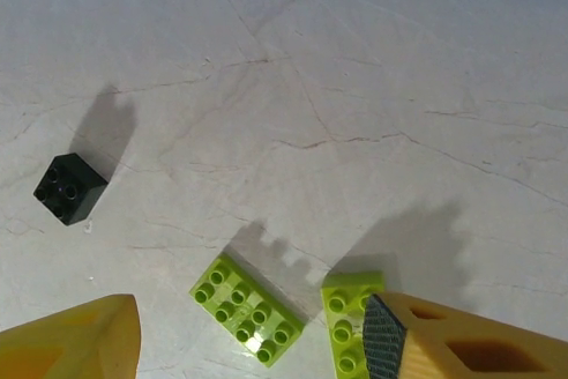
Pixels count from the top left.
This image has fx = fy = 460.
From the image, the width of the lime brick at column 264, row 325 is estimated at 32 mm.
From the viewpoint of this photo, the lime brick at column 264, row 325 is 258 mm away.
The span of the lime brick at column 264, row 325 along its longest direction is 61 mm.
